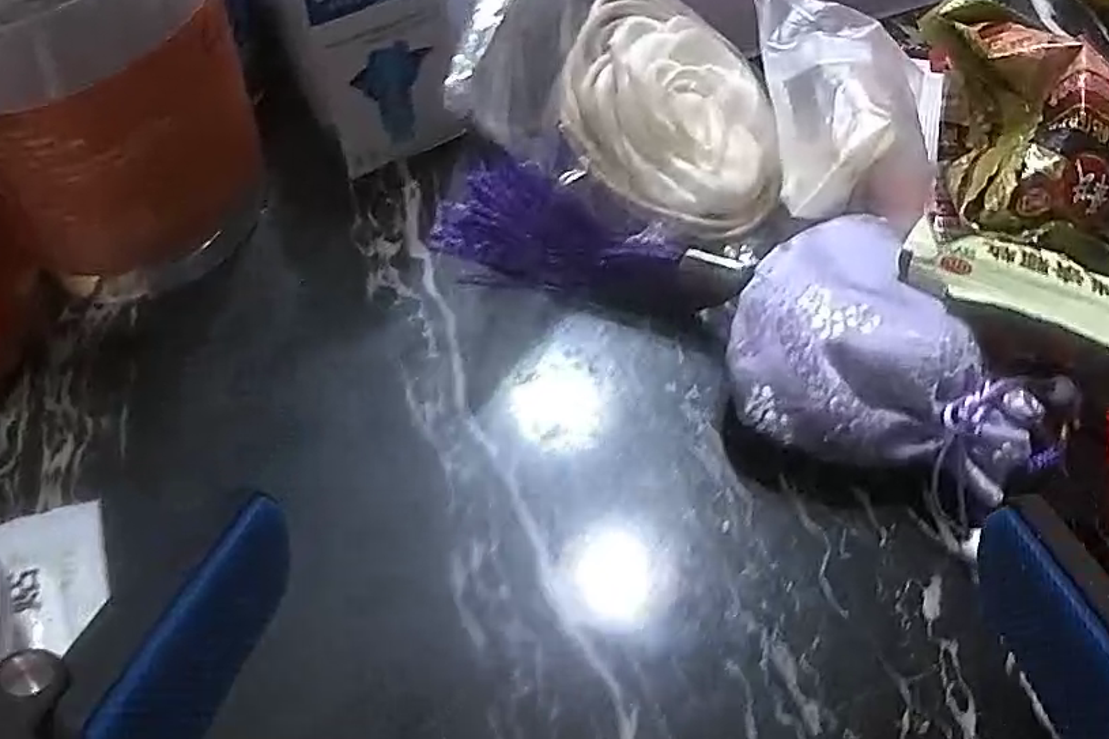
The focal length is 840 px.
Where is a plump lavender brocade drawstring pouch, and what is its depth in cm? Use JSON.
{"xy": [849, 366], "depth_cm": 17.7}
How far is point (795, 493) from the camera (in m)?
0.189
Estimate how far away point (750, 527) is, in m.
0.183
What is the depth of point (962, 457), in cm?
17.6
